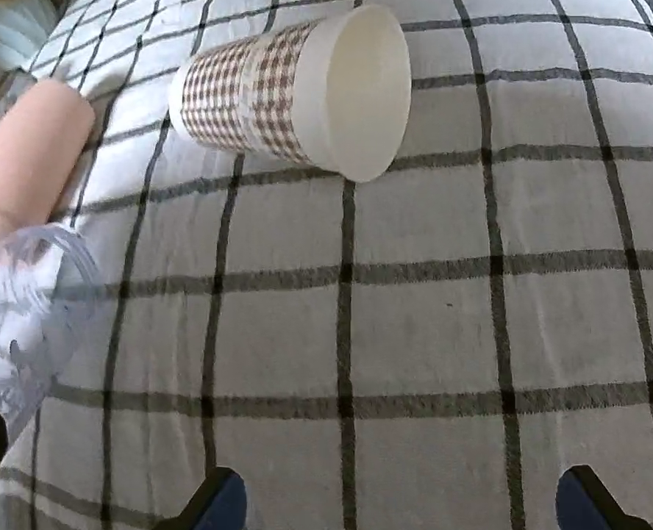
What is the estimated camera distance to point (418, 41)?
225 mm

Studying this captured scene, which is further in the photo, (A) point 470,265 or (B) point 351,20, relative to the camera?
(A) point 470,265

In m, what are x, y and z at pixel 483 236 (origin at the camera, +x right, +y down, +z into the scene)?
(0.060, -0.012, 0.168)

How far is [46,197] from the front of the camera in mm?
231

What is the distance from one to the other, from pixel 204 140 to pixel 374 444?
150mm

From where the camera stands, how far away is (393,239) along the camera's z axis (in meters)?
0.177

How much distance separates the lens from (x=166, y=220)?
21.6 cm

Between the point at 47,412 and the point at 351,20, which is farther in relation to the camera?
the point at 47,412

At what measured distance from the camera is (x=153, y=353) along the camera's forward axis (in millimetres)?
187

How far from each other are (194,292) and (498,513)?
5.91 inches

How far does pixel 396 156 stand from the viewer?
0.194m

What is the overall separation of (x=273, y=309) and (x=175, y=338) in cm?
4.7

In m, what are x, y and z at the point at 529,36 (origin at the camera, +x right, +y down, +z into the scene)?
(0.103, -0.132, 0.210)

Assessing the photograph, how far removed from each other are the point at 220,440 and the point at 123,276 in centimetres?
9.8

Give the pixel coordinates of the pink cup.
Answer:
(18, 165)

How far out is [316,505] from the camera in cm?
14.4

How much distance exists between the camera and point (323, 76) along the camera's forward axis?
140 mm

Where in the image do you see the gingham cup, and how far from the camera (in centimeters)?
(284, 91), 15.0 centimeters

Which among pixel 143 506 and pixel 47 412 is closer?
pixel 143 506
